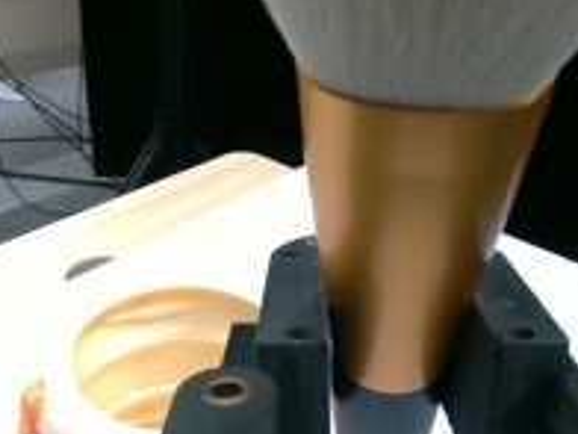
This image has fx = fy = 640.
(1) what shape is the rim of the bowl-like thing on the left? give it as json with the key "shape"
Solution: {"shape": "round"}
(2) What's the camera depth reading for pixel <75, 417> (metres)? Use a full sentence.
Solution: Relative to the camera, pixel <75, 417> sits at a depth of 0.204 metres.
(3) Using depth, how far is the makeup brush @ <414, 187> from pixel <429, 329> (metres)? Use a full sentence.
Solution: Between the makeup brush @ <414, 187> and pixel <429, 329>, the distance is 0.025 metres.
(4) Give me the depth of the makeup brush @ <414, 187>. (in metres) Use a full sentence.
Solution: The makeup brush @ <414, 187> is at a depth of 0.065 metres.
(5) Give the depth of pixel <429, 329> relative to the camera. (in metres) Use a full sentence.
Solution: Pixel <429, 329> lies at roughly 0.081 metres from the camera.
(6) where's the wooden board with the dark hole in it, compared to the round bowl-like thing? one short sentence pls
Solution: the wooden board is behind the round bowl-like thing on the white table.
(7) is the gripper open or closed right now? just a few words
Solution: closed around a brush handle
